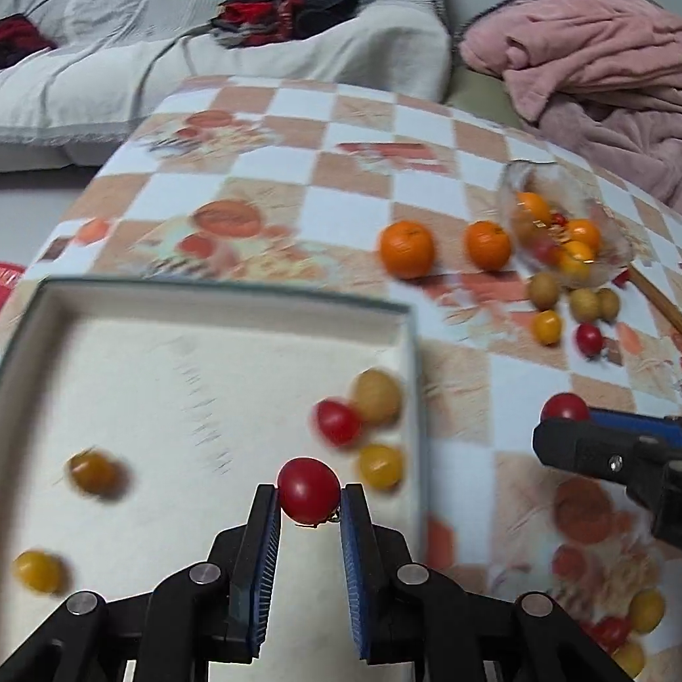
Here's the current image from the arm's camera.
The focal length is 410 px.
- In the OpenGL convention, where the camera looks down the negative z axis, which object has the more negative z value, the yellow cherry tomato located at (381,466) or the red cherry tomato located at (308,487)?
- The yellow cherry tomato.
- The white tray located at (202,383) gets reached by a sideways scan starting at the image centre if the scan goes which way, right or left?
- Left.
